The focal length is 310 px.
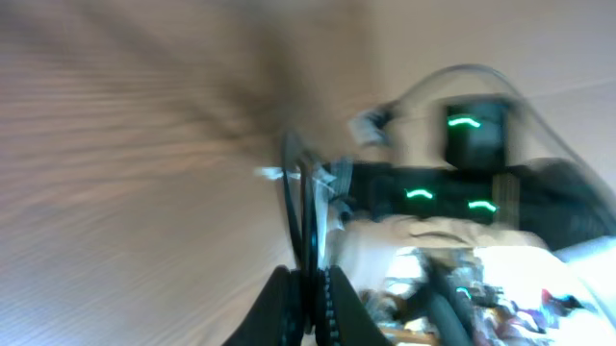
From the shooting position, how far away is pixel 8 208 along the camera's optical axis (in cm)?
22.6

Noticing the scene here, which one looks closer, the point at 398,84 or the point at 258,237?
the point at 258,237

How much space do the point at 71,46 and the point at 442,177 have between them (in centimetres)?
36.5

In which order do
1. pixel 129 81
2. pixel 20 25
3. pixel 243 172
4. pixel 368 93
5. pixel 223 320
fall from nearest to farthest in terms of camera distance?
1. pixel 20 25
2. pixel 129 81
3. pixel 223 320
4. pixel 243 172
5. pixel 368 93

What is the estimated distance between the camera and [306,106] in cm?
58.3

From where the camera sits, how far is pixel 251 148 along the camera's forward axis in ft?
1.471

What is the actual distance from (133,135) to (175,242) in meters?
0.120

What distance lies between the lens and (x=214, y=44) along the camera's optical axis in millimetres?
405

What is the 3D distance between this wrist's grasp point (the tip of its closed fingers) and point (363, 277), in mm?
676

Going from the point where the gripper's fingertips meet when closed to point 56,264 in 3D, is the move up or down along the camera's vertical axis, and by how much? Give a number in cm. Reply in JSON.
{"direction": "down", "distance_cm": 3.9}

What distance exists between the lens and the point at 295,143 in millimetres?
542

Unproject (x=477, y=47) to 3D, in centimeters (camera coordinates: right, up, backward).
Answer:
(42.0, 31.6, -77.7)

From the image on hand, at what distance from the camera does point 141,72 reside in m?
0.319

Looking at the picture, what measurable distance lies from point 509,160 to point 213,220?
1.064 feet

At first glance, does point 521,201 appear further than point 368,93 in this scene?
No

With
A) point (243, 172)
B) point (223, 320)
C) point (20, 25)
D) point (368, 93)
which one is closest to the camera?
point (20, 25)

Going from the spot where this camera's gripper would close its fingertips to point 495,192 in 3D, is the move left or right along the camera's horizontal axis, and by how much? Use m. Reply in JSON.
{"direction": "right", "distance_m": 0.178}

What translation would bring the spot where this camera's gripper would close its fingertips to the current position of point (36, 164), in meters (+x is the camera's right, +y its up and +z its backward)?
(-0.213, 0.040, -0.146)

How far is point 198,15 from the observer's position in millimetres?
388

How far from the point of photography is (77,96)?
0.269 m

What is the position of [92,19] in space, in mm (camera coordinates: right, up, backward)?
(-200, 141, -284)

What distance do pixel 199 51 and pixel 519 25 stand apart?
73.6cm

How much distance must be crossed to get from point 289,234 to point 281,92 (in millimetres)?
233

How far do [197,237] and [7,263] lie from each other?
16.3cm

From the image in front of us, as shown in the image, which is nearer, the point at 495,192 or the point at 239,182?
the point at 495,192

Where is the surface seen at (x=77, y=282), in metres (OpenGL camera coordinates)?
(-0.194, -0.091, -0.258)

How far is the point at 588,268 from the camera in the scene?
0.271 meters
